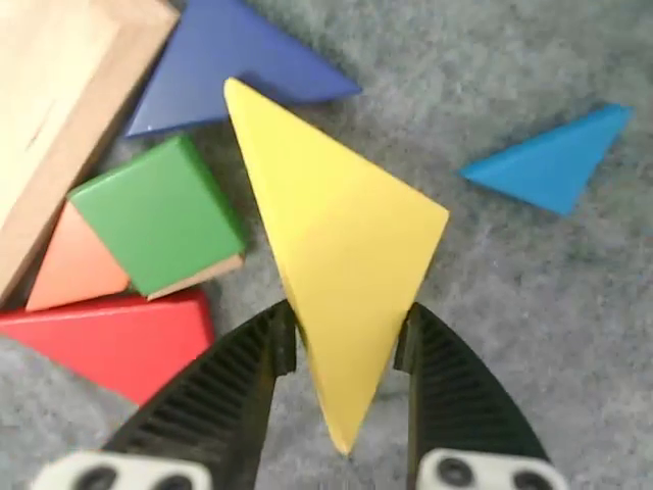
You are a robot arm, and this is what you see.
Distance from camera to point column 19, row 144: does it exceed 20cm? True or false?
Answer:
False
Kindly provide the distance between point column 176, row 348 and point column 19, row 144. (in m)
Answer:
0.078
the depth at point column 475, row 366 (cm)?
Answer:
10.4
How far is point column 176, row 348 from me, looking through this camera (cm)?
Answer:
15.6
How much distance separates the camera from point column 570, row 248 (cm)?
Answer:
15.5
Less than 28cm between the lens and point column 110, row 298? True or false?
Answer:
True
